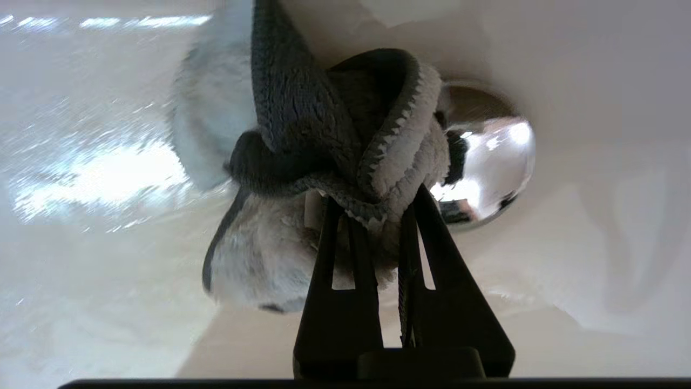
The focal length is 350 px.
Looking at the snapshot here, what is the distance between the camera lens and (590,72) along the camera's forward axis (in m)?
0.144

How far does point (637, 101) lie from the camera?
14.6cm

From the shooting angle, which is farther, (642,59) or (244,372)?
(244,372)

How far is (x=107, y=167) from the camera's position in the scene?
6.73 inches

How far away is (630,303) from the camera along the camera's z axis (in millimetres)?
179

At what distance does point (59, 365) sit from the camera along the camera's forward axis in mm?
204

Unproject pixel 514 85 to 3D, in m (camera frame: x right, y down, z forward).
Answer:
(0.072, -0.048, 0.149)

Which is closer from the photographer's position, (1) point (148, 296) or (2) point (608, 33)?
(2) point (608, 33)

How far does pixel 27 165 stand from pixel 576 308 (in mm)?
287

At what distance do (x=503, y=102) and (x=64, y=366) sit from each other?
27.7 cm

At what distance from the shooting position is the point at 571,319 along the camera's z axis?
187 mm

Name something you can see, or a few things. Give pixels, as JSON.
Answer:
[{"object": "towel", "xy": [303, 162]}]

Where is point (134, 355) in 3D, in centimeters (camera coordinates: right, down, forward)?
(-12.9, 9.5, 21.2)

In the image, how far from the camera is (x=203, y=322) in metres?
0.206

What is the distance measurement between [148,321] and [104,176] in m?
0.089

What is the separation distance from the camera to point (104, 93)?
15.8 cm
